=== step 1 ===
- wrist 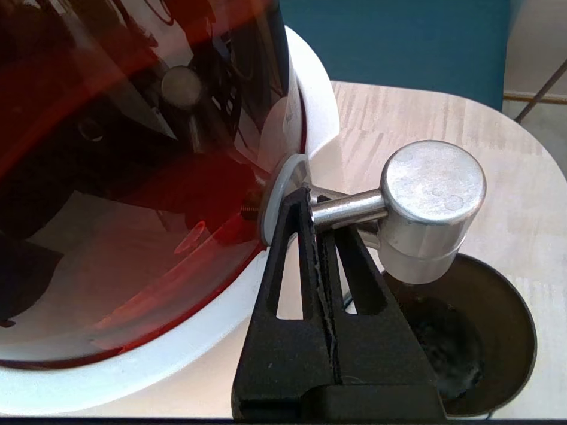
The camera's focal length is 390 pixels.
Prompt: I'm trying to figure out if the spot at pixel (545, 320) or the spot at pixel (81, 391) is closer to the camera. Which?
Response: The spot at pixel (81, 391)

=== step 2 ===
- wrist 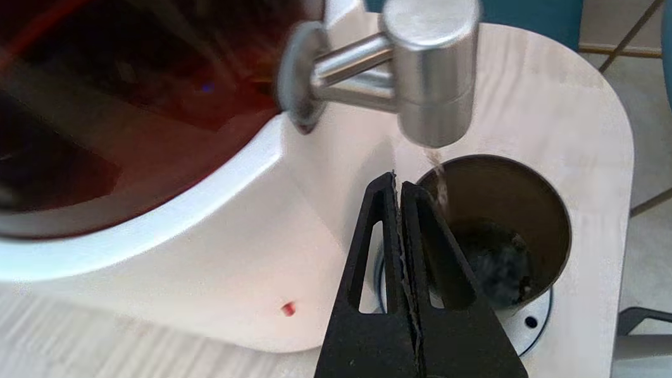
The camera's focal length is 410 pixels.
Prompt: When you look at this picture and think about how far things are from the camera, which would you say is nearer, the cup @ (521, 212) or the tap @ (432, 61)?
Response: The tap

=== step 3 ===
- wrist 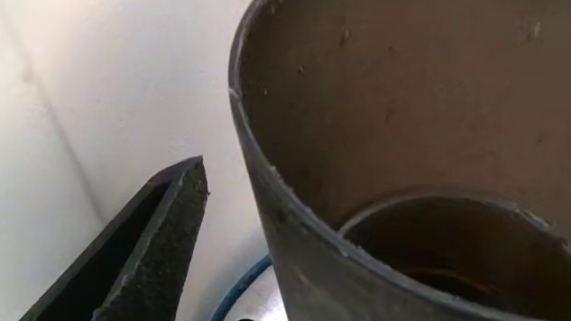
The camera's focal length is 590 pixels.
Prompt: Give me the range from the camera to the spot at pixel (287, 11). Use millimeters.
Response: 78 mm

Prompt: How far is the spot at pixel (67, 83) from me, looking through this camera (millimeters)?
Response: 92 mm

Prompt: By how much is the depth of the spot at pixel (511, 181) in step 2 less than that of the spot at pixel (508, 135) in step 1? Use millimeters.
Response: 194 mm

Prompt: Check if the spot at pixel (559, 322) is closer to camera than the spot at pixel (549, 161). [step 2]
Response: Yep

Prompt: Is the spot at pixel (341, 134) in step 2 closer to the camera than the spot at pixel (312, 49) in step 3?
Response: Nope

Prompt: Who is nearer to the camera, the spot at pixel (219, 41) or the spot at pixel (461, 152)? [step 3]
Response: The spot at pixel (461, 152)

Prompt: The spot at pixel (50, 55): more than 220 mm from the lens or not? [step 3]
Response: Nope

